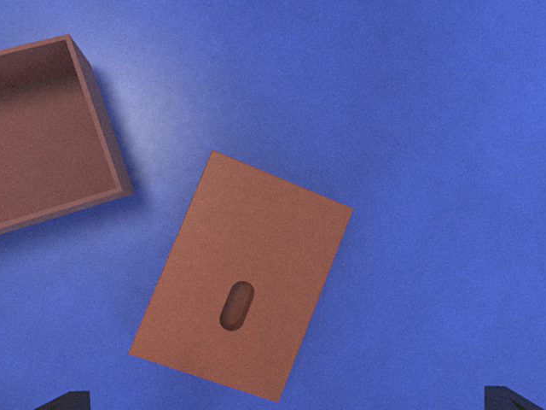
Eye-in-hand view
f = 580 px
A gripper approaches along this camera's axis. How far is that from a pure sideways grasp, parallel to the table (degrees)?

82

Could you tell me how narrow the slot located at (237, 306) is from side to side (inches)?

0.4

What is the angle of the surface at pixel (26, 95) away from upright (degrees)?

90

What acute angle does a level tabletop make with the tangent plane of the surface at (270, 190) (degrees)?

0

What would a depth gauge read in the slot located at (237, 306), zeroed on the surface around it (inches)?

0.6

